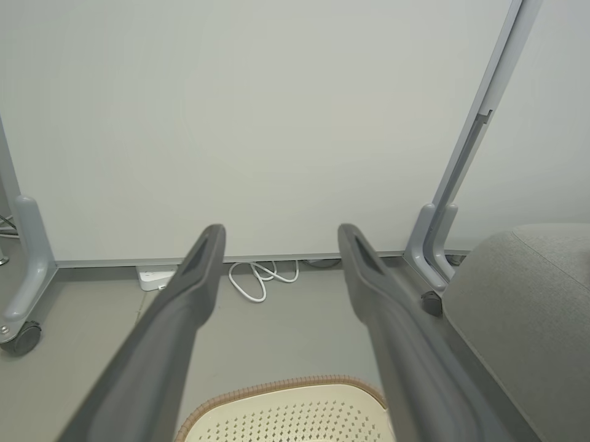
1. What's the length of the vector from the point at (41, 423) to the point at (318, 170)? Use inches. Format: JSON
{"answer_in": 26.5}
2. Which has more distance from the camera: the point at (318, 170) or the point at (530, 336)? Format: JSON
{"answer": "point at (318, 170)"}
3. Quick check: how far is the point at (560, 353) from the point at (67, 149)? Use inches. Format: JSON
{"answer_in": 34.1}
